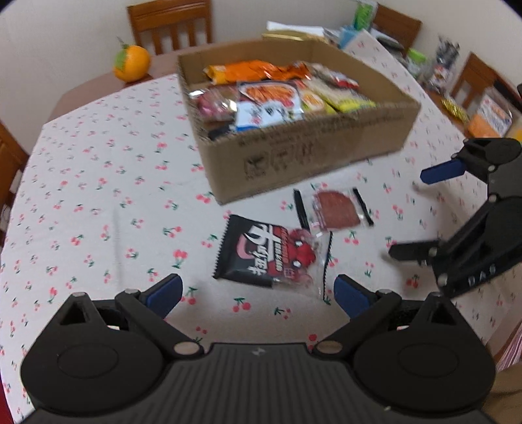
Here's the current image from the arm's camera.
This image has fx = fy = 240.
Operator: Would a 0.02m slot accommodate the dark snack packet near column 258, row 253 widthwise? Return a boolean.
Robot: False
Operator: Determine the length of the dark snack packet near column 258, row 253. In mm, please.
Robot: I'd guess 88mm.
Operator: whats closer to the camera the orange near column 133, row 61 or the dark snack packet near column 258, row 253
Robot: I'd say the dark snack packet.
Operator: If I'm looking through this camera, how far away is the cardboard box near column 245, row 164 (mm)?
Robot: About 192mm.
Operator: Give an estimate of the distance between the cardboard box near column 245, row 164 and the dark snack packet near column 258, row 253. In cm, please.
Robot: About 7.2cm apart.
